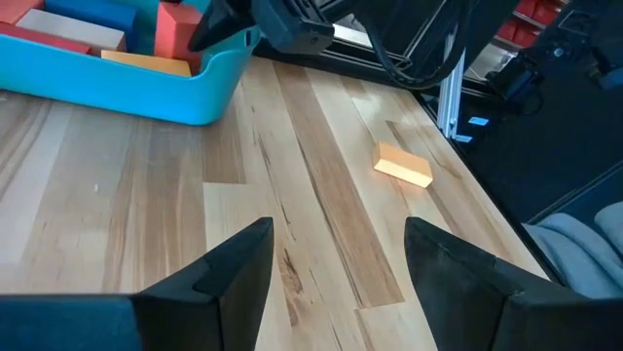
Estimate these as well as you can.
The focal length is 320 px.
Range to the orange block?

0.314 meters.

Let me know the length of the orange block.

0.064 meters.

